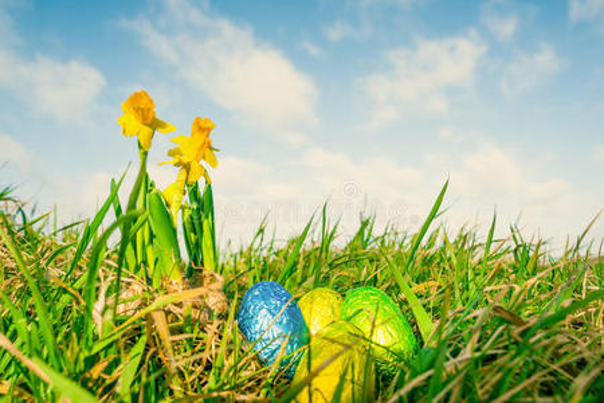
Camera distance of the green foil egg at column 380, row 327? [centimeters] Around 24.2 centimeters.
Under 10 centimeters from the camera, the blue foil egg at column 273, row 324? No.
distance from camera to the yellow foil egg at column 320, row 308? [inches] 10.7 inches.
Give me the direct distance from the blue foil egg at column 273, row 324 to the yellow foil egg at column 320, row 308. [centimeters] Roughly 3.7 centimeters in a straight line.
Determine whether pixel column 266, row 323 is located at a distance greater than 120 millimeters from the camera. Yes.
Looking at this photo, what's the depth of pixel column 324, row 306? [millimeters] Estimated at 272 millimeters.
